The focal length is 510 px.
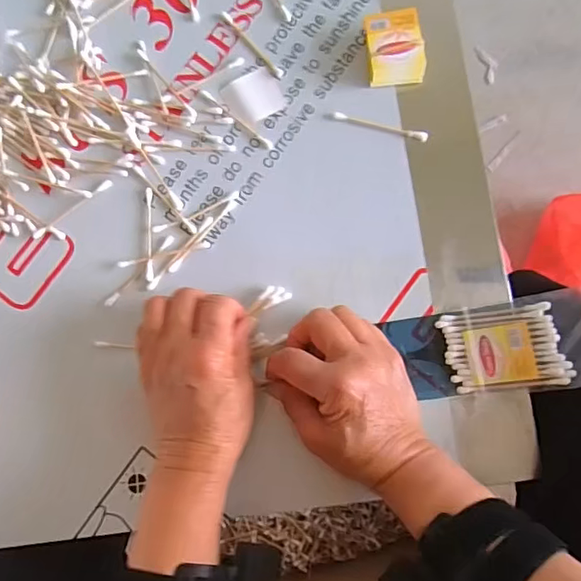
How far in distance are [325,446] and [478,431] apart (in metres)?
0.118

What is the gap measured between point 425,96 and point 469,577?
32.8 centimetres

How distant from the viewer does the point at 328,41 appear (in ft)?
1.330

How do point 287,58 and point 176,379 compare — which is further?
point 287,58

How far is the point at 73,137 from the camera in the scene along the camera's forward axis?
1.339 feet

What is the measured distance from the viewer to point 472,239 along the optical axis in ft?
1.240

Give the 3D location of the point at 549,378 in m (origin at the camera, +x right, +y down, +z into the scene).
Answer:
(0.177, 0.060, 0.346)

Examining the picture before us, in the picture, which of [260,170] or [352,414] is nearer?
[352,414]

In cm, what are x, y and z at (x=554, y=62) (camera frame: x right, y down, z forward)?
(44.5, -38.4, 85.5)

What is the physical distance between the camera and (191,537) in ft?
1.000

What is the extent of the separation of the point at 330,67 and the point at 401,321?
20.7cm

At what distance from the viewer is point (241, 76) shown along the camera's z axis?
40.6 cm

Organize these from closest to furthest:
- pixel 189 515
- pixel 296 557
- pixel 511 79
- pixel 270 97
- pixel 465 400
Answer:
pixel 189 515 < pixel 465 400 < pixel 270 97 < pixel 296 557 < pixel 511 79

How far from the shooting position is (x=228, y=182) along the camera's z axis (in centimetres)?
40.1

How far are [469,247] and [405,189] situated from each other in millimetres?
65

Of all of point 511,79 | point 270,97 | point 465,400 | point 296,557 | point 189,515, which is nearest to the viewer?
point 189,515

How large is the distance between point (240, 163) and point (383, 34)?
0.143m

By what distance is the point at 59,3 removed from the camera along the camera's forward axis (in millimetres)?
421

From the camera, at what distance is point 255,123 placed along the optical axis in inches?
15.81

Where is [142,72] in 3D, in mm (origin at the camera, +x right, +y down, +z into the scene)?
(-120, -176, 413)

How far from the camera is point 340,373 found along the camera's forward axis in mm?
321

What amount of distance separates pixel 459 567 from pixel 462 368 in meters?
0.135

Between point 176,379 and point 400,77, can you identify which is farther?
point 400,77
